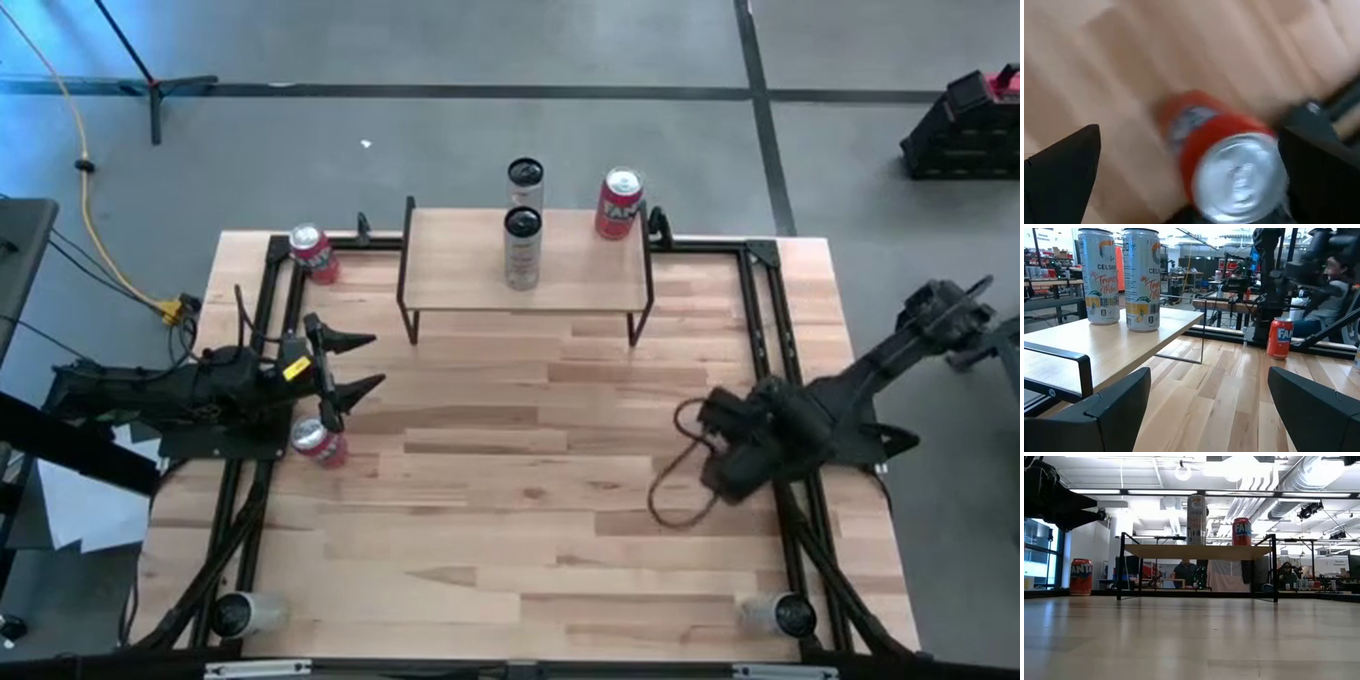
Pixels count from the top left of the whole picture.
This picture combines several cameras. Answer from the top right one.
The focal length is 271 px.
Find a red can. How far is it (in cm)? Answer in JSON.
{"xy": [1225, 157], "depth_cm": 14.3}
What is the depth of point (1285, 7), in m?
0.271
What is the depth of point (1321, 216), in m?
0.083
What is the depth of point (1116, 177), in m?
0.268
